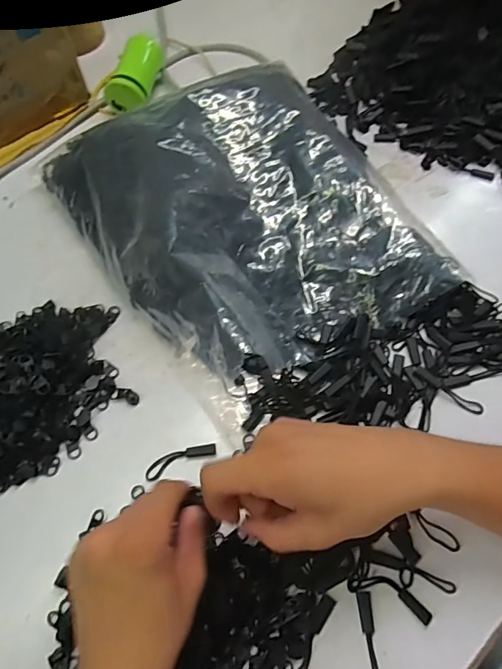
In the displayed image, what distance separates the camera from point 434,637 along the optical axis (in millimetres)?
297

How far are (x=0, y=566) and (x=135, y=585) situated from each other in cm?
15.9

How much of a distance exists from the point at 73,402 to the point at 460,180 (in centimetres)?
44.2

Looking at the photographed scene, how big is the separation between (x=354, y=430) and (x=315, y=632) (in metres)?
0.147

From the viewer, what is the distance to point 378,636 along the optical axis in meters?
0.298

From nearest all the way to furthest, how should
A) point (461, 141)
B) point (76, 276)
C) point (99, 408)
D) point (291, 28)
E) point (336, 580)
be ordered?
point (336, 580) → point (99, 408) → point (76, 276) → point (461, 141) → point (291, 28)

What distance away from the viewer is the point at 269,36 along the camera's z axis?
24.18 inches

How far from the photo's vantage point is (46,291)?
1.427 ft

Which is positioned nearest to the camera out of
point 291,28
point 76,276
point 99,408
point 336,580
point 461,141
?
point 336,580

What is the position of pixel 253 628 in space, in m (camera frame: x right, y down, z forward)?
(0.002, 0.196, 0.299)

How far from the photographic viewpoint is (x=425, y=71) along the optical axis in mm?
506

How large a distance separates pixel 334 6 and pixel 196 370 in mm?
557

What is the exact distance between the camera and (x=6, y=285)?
1.443ft

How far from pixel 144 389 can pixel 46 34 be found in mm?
388

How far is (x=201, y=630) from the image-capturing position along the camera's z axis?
30.2 centimetres

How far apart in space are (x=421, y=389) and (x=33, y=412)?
0.316m

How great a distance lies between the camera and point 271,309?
39.2 centimetres

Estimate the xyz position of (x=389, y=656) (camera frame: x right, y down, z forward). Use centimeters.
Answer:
(9.0, 21.0, 29.3)

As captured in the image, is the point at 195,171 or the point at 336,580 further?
the point at 195,171

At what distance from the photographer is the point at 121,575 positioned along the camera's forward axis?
234mm

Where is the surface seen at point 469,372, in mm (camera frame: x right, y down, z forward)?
(184, 32, 379)

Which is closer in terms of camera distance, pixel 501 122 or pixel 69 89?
pixel 501 122

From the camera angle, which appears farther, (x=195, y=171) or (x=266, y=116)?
(x=266, y=116)
